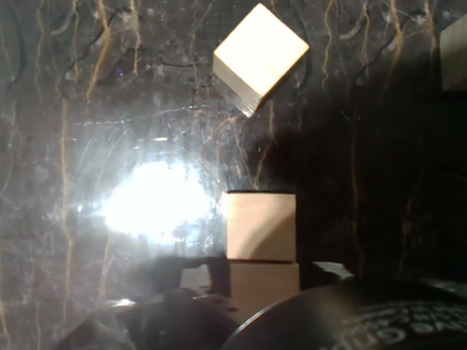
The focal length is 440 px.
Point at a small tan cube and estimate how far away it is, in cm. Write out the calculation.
Location: (262, 48)
Endpoints: (229, 87), (284, 25)
Size in pixels = √((284 − 229)² + (87 − 25)²) = 83 px
Physical size ≈ 3.7 cm
Depth = focal length × physical size / size in pixels = 440 × 3.7 / 83 = 19.6 cm
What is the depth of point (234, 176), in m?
0.223
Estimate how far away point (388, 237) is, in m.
0.219
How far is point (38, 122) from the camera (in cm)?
22.9
